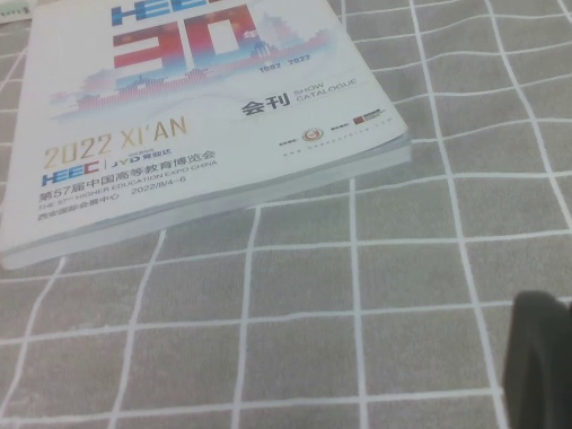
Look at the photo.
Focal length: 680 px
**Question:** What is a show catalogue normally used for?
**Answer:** It gives visitors information about an event and its exhibitors.

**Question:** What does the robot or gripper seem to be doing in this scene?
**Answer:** It seems to be viewing or approaching a printed book lying on a checked cloth, though no grasp is visible yet.

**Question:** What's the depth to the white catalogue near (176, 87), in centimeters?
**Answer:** 39.3cm

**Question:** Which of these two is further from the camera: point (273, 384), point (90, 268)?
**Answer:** Point (90, 268)

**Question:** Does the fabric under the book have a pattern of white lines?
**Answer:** Yes, a white grid.

